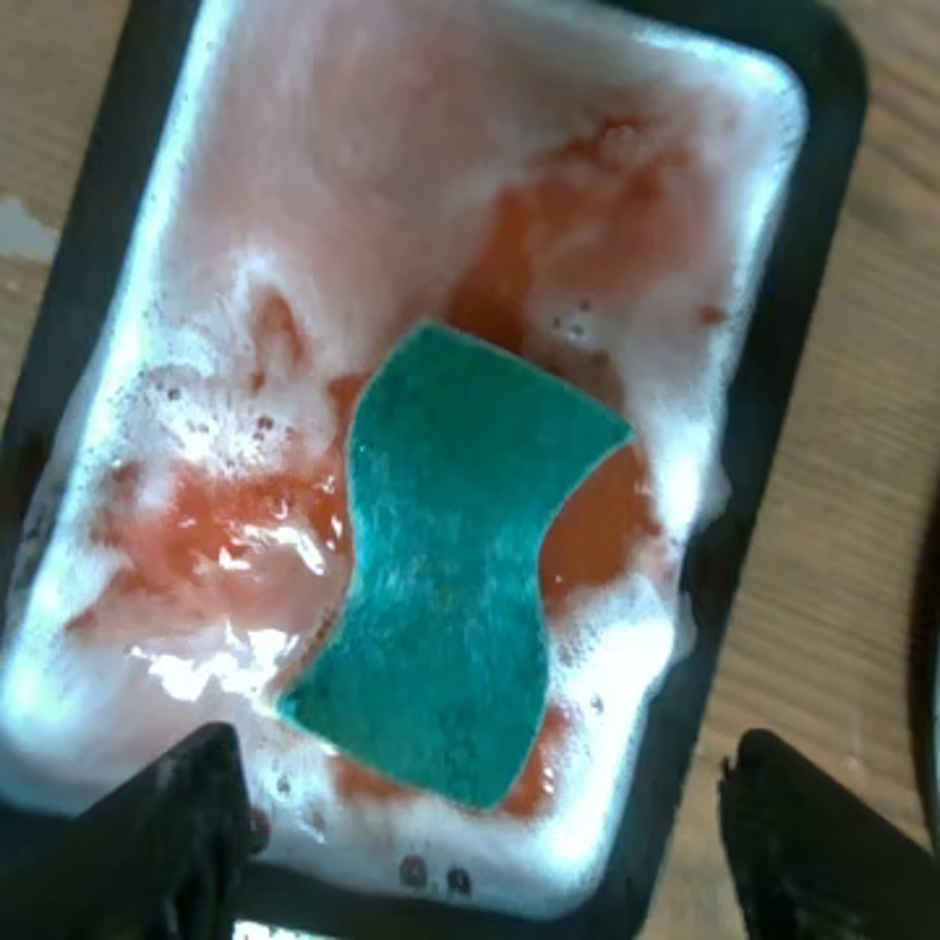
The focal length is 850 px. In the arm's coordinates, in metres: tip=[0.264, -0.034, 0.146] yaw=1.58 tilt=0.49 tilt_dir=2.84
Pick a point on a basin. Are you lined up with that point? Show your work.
Basin: pixel (63, 392)
Spot straight below the gripper: (403, 606)
Offset right in the picture: about -0.087 m
Offset up in the picture: about 0.055 m
Picture right, in the arm's axes = (cos(yaw), sin(yaw)) = (cos(1.58), sin(1.58)) = (-0.009, 1.000)
Picture up, in the arm's axes = (-sin(yaw), cos(yaw)) = (-1.000, -0.009)
Move = offset right * picture right + offset up * picture up = -0.087 * (-0.009, 1.000) + 0.055 * (-1.000, -0.009) = (-0.054, -0.087) m
Goal = tip + move = (0.264, -0.034) + (-0.054, -0.087) = (0.210, -0.121) m
Distance to move = sqrt((-0.054)^2 + (-0.087)^2) = 0.102 m
Lined up (within 0.02 m)? 0.102 >= 0.02, so no
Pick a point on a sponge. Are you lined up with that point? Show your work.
Sponge: pixel (439, 588)
Spot straight below the gripper: (403, 606)
Offset right in the picture: about 0.009 m
Offset up in the picture: about 0.005 m
Picture right, in the arm's axes = (cos(yaw), sin(yaw)) = (cos(1.58), sin(1.58)) = (-0.009, 1.000)
Picture up, in the arm's axes = (-sin(yaw), cos(yaw)) = (-1.000, -0.009)
Move = offset right * picture right + offset up * picture up = 0.009 * (-0.009, 1.000) + 0.005 * (-1.000, -0.009) = (-0.005, 0.009) m
Goal = tip + move = (0.264, -0.034) + (-0.005, 0.009) = (0.259, -0.025) m
Distance to move = sqrt((-0.005)^2 + 0.009^2) = 0.010 m
Lined up (within 0.02 m)? 0.010 < 0.02, so yes
